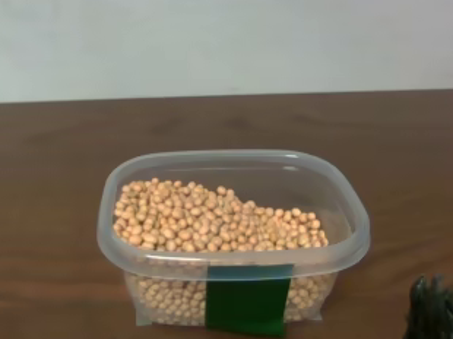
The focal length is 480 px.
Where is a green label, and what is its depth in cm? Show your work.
Location: (246, 297)
Edge pixels: (206, 301), (285, 301)
Size in pixels = 285 - 206 = 79 px
Real size ≈ 4.4 cm
Depth = focal length × real size / size in pixels = 480 × 4.4 / 79 = 26.7 cm
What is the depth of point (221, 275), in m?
0.246
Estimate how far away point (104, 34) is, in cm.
56.2
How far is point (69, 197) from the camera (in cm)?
43.0
